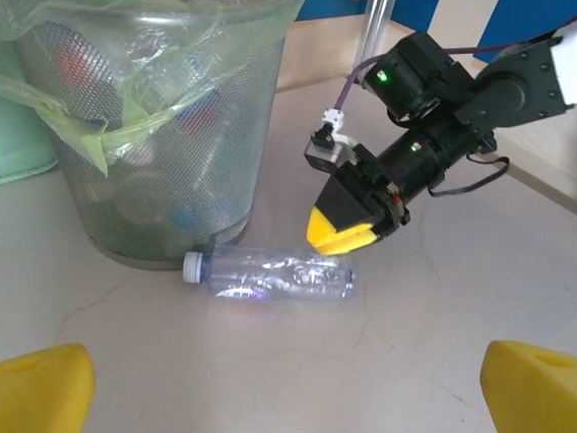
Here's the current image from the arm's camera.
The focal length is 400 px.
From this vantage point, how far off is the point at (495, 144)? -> roughly 36.9 centimeters
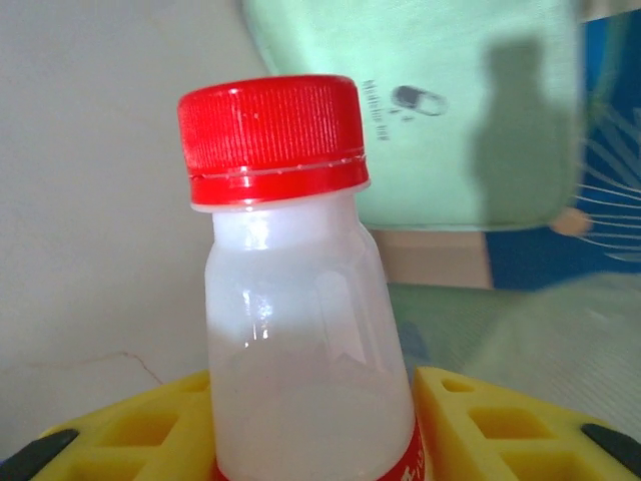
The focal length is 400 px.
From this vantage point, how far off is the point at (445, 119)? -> roughly 29.5 centimeters
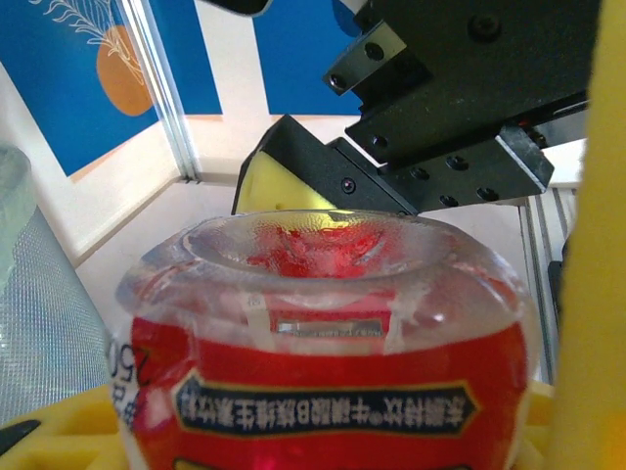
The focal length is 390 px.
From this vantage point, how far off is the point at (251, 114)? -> roughly 79.5 centimeters
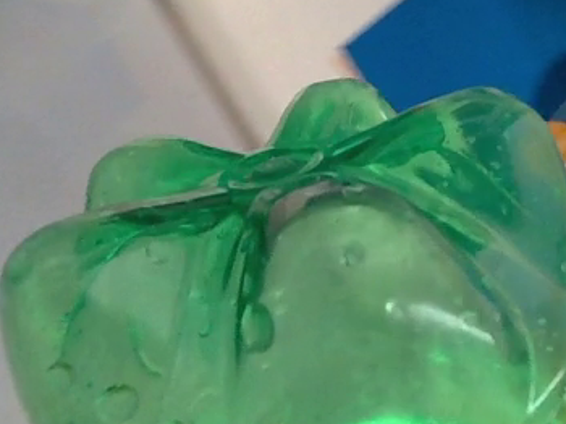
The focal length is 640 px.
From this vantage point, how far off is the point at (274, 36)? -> roughly 76.3 centimeters
